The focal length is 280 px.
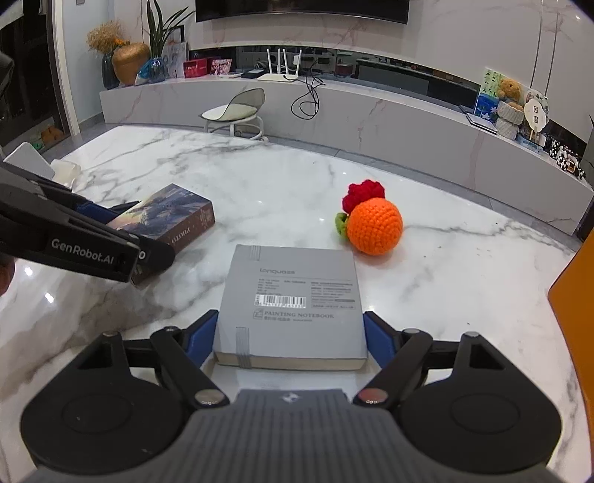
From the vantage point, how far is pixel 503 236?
23.9cm

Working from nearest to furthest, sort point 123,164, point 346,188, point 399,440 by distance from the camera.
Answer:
point 399,440 → point 346,188 → point 123,164

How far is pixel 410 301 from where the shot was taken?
0.181 meters

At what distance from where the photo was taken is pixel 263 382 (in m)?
0.124

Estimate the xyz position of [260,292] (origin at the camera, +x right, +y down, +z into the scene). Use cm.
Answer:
(-1.6, 2.1, 14.2)

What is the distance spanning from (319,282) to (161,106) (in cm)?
196.9

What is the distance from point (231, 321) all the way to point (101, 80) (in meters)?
2.825

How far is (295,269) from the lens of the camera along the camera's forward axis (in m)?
0.154

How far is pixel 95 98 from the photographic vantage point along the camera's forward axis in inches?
70.19

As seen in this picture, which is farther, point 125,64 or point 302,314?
point 125,64

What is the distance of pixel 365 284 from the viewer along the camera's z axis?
0.631 ft

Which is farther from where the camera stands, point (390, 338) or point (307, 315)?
point (307, 315)

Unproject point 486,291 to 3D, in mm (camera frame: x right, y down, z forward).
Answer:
(159, 34, 186)

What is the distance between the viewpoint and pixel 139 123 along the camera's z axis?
5.720 feet

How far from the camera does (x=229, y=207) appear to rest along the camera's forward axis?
25.3 cm

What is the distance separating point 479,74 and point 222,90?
138.9 centimetres

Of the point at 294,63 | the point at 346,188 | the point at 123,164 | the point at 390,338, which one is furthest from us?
the point at 294,63

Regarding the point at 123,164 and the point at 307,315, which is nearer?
the point at 307,315

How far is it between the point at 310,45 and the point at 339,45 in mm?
165

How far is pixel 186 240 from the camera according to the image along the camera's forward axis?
0.211 meters

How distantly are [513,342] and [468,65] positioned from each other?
1462 millimetres

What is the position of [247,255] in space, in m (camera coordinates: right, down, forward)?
(-0.026, 0.003, 0.163)

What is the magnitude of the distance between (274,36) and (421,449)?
1766mm
